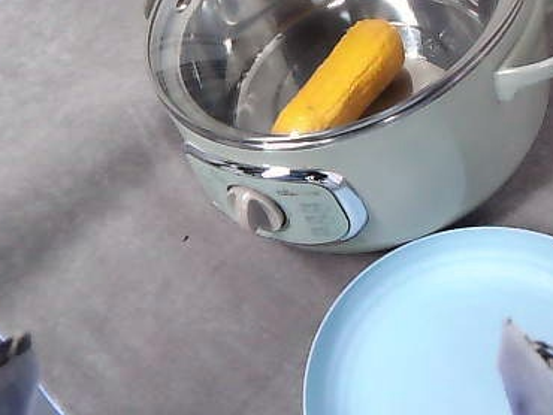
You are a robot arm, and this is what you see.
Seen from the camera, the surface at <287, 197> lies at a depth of 39 cm.
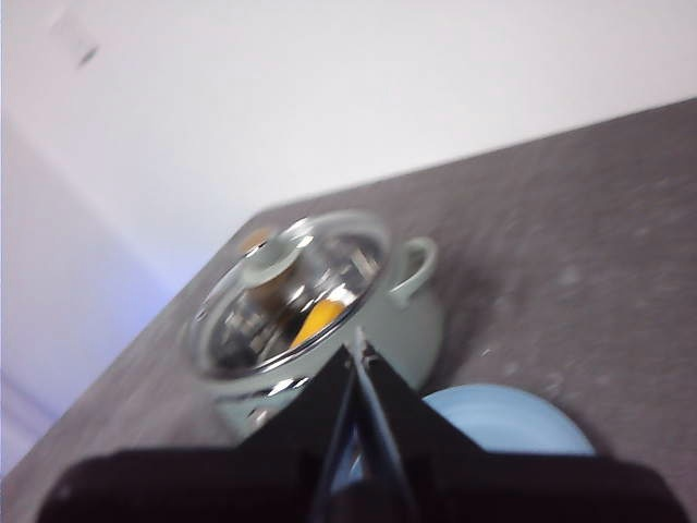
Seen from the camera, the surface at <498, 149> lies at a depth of 80 cm.
